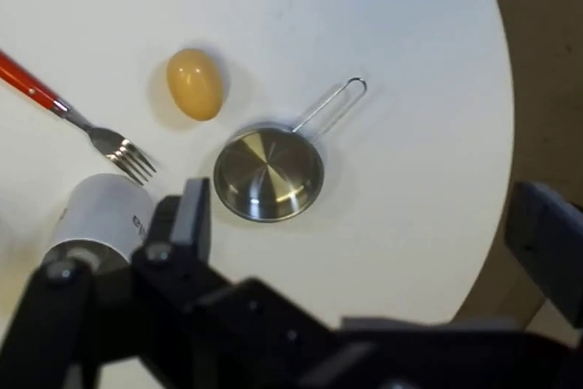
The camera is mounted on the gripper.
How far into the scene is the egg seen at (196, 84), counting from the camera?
17.1 in
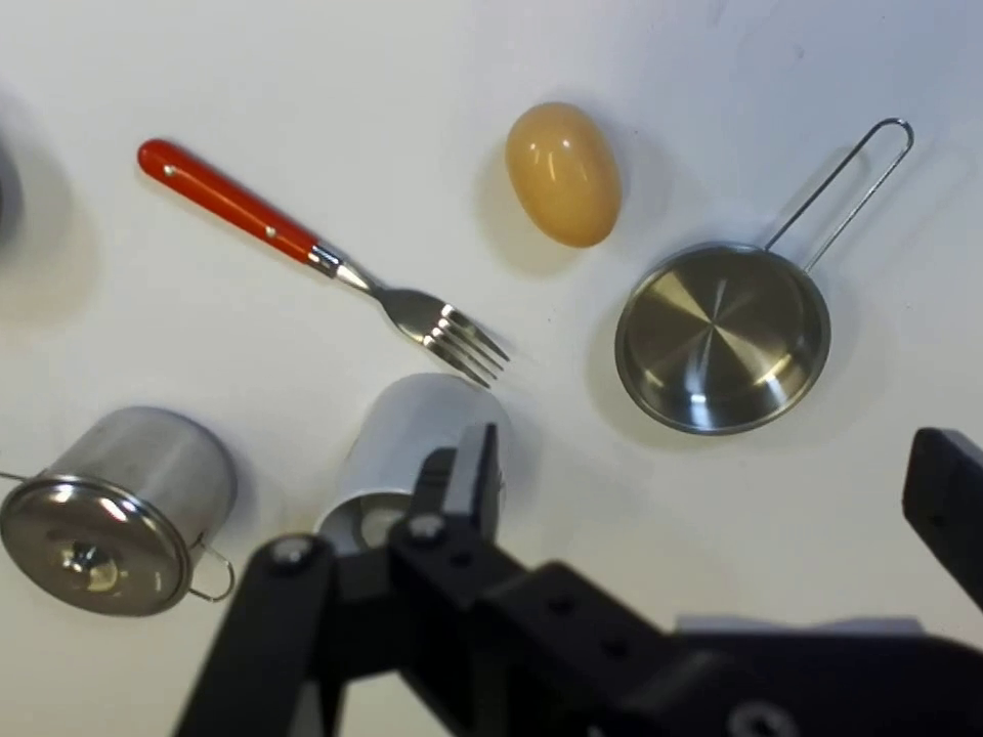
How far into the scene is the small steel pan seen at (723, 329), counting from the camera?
13.8 in
